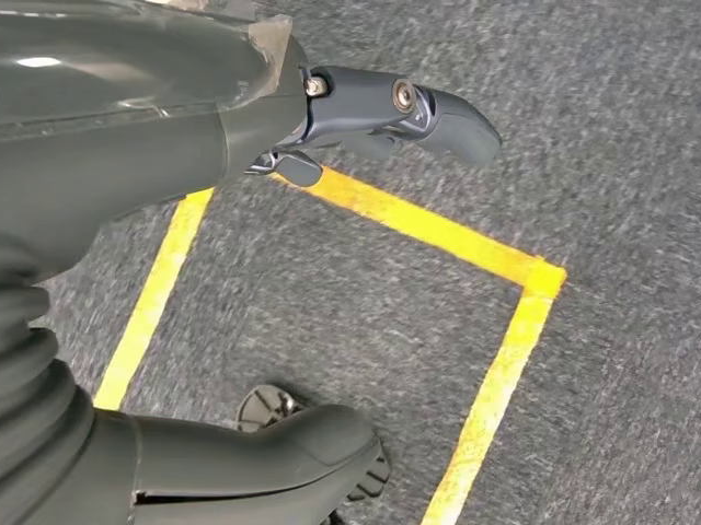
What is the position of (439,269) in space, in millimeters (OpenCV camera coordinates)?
(127, 10, 664)

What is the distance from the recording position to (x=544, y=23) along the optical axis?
2.073 feet

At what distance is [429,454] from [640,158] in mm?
500

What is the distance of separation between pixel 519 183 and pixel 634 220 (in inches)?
6.35

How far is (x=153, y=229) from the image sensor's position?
737 mm

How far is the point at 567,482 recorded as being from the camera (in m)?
0.610

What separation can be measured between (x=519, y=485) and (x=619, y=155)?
466mm

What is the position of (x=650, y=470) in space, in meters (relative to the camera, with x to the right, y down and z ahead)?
(0.401, 0.279, 0.597)

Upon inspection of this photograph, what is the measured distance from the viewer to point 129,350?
720mm

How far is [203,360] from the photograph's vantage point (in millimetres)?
697

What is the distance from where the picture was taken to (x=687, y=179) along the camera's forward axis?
60.0cm

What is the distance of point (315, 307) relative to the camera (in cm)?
67.9

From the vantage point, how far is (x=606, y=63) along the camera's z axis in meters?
0.619

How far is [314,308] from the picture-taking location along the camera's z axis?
26.74 inches

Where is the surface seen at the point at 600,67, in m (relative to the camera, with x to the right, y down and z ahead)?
(0.341, -0.267, 0.619)

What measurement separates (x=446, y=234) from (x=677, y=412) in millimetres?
389

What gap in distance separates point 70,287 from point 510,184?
677 millimetres
